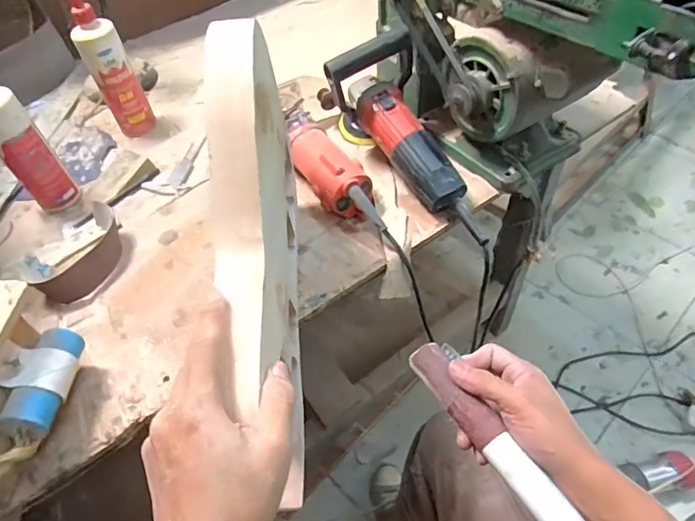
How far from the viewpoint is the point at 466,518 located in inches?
22.99

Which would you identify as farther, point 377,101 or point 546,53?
point 377,101

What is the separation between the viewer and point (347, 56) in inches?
24.41

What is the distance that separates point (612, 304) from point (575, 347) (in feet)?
0.592

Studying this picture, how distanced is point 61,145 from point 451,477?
830 millimetres

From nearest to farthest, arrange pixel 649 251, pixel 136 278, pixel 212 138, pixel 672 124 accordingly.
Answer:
pixel 212 138 → pixel 136 278 → pixel 649 251 → pixel 672 124

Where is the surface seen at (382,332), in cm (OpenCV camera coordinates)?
(9.6, 20.3, 132.6)

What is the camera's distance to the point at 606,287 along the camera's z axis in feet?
4.511

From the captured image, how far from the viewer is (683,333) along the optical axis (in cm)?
124.9

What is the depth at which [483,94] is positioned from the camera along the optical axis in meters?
0.600

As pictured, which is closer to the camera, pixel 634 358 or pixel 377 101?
pixel 377 101

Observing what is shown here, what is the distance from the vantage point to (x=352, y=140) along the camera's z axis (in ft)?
2.465

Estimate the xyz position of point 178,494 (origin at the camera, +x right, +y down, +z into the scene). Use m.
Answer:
(-0.096, 0.132, 0.260)

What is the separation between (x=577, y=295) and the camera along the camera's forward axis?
137.3 cm

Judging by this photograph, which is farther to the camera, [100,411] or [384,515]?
[384,515]

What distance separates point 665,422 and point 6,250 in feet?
4.573

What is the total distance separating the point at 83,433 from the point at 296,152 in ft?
1.430

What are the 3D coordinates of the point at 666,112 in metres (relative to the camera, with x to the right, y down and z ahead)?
(1.142, -0.533, 1.746)

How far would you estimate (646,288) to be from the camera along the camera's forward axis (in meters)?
1.357

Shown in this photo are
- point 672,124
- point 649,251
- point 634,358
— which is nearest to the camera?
point 634,358

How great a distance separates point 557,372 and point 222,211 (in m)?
1.156

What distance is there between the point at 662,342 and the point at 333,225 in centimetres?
106.6

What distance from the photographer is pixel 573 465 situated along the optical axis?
0.379 metres
